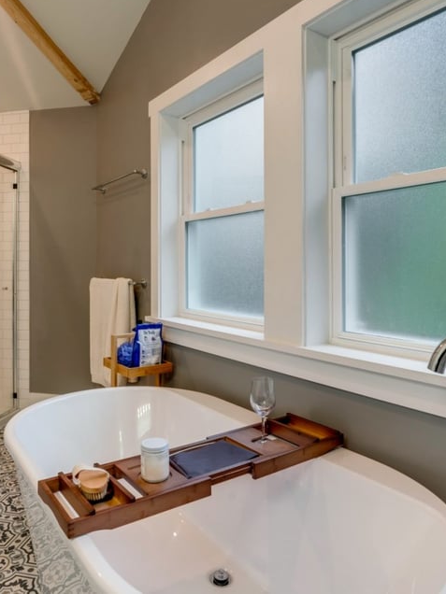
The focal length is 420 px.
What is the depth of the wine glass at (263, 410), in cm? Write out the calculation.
Edge pixels: (260, 376), (264, 440)
True span ≈ 21.1 cm
Span in pixels = √((264 − 260)² + (440 − 376)²) = 64 px
Distance from the camera = focal length × true span ÷ span in pixels = 420 × 21.1 ÷ 64 = 138.5 cm
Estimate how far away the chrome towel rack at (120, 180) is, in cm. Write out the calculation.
Edge pixels: (93, 190), (148, 171)
True span ≈ 39.9 cm
Span in pixels = √((148 − 93)² + (190 − 171)²) = 58 px
Distance from the camera = focal length × true span ÷ span in pixels = 420 × 39.9 ÷ 58 = 288.9 cm
